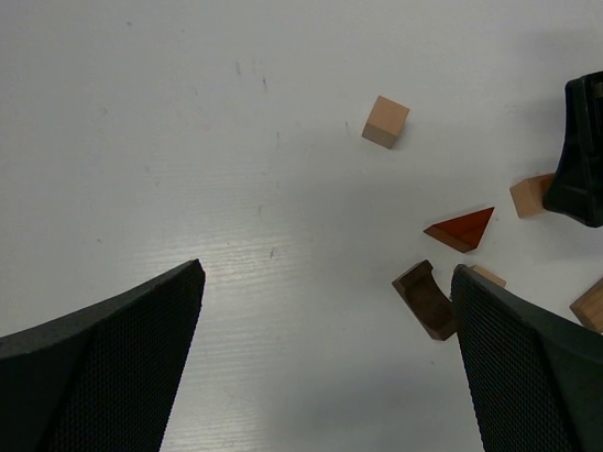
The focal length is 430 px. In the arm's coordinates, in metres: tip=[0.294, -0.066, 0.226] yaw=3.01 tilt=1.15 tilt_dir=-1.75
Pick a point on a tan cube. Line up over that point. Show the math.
Tan cube: pixel (388, 116)
Going straight down, the gripper lands at: (307, 306)
Gap right in the image ≈ 0.065 m
Gap up in the image ≈ 0.161 m
Image right, in the arm's axes = (cos(yaw), sin(yaw)) = (cos(3.01), sin(3.01)) = (-0.991, 0.131)
Image up, in the arm's axes = (-sin(yaw), cos(yaw)) = (-0.131, -0.991)
Move = gap right * image right + gap up * image up = 0.065 * (-0.991, 0.131) + 0.161 * (-0.131, -0.991) = (-0.086, -0.151) m
Target = tip + move = (0.294, -0.066) + (-0.086, -0.151) = (0.208, -0.217) m
Distance to move = sqrt((-0.086)^2 + (-0.151)^2) = 0.174 m
Lined up already (within 0.02 m)? 0.174 >= 0.02, so no
